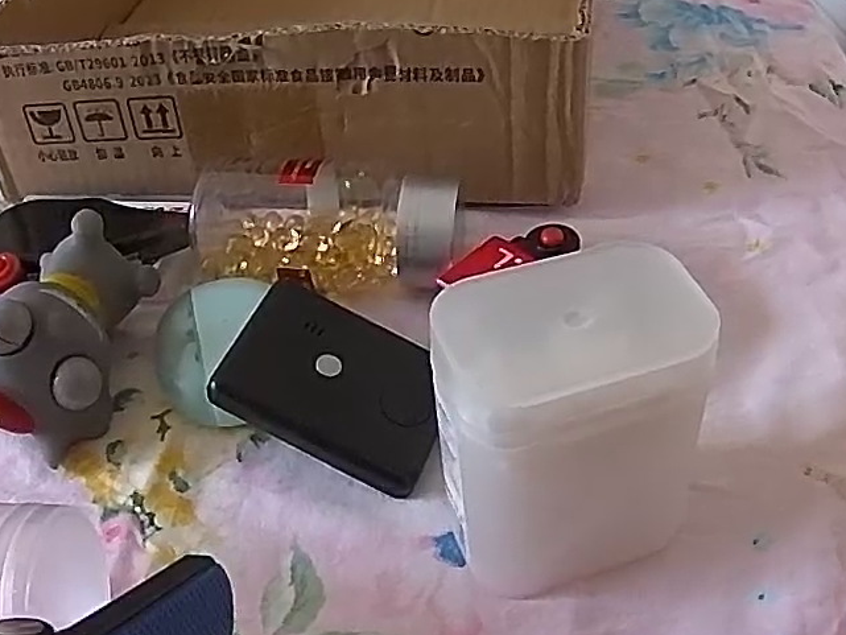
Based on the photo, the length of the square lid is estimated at 67 mm.
